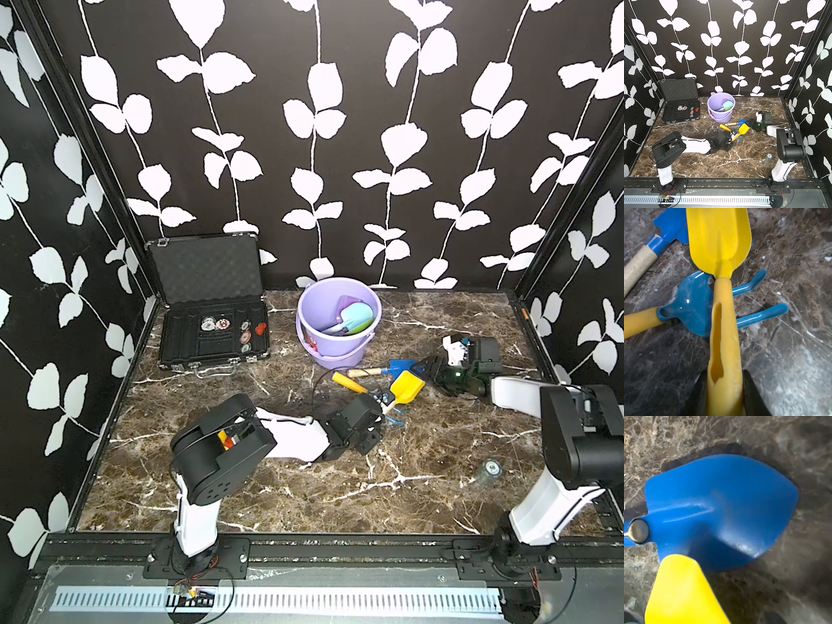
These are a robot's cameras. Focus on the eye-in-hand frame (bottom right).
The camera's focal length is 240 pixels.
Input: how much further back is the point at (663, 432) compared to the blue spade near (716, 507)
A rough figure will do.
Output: 30 mm
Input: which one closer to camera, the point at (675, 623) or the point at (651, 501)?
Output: the point at (675, 623)
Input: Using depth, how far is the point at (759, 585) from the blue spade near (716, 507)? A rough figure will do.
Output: 42 mm
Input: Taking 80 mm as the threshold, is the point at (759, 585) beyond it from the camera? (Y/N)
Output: Y
